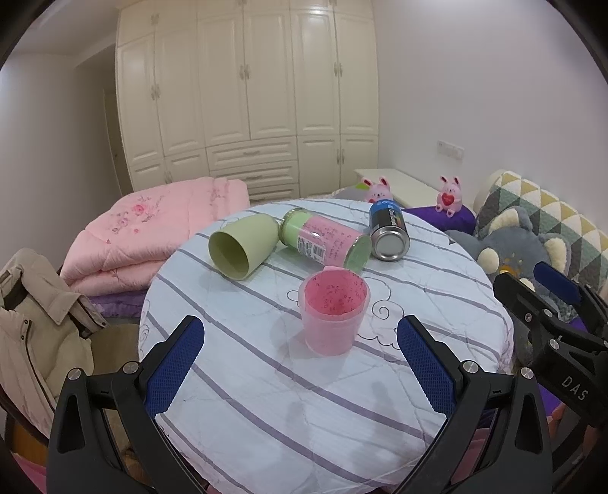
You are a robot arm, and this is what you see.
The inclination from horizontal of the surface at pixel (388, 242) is 90°.
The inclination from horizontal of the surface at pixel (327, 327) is 86°.
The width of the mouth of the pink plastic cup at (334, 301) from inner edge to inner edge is 55 mm.
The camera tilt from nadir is 58°.
